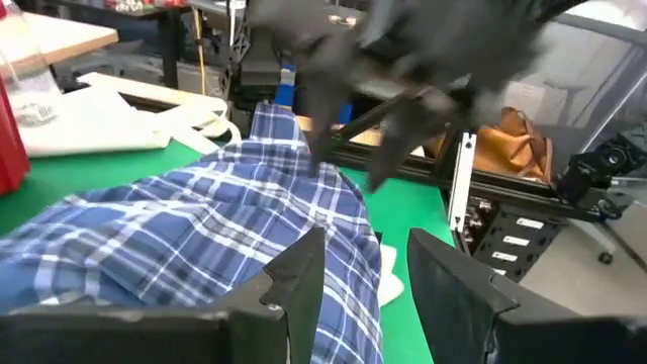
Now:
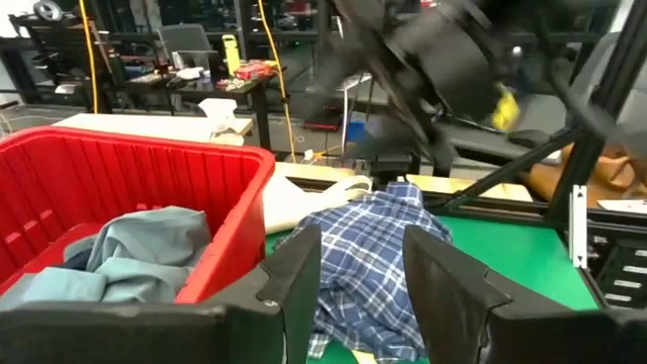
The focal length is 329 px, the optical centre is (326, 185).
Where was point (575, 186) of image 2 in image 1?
[465, 135]
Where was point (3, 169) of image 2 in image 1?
out of view
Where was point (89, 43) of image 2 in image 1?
out of view
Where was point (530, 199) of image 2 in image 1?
[421, 156]
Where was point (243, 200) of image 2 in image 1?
out of view
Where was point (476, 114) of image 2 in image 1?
moved
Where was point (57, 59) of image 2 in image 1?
out of view
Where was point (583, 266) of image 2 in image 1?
[459, 229]
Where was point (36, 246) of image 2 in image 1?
out of view
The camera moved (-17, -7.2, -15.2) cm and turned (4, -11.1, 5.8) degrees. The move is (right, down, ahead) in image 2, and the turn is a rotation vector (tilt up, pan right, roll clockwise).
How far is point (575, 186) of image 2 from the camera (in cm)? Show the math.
Match in image 1: (465, 135)
Lens distortion: small
Corrected for the turn = (465, 135) rotated by (-4, 11.1, -5.8) degrees = (540, 136)
Parallax in y = 136 − 186 = -50 px
Pixels from centre = 136 − 185 = -49 px
Depth = (focal length × move down − pixels from centre × move ahead) / parallax = (329 × (-7.2) − (-49) × (-15.2)) / (-50) = (-2368.8 − 744.8) / (-50) = -3113.6 / (-50) = 62.3 cm
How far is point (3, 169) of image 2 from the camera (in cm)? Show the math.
Match in image 1: out of view, so can't triangulate
Depth by eye ≈ 51.9 cm
